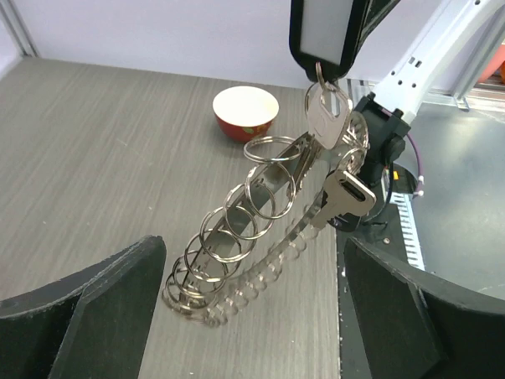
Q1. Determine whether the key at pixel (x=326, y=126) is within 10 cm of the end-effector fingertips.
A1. yes

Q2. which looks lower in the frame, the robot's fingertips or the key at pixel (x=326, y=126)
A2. the robot's fingertips

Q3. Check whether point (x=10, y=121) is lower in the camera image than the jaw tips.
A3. no

